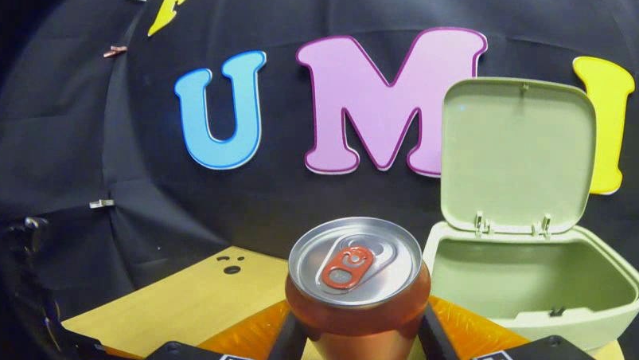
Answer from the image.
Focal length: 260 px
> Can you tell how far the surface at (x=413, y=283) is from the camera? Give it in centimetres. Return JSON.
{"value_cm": 8.2}
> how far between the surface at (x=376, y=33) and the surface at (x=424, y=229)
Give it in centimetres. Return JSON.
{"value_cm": 43.9}
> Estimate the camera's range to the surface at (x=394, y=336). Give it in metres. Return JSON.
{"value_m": 0.085}
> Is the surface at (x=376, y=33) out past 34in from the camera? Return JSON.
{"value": false}
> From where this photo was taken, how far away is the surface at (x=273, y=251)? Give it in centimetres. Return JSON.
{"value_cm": 77.9}
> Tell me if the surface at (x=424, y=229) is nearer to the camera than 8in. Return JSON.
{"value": false}
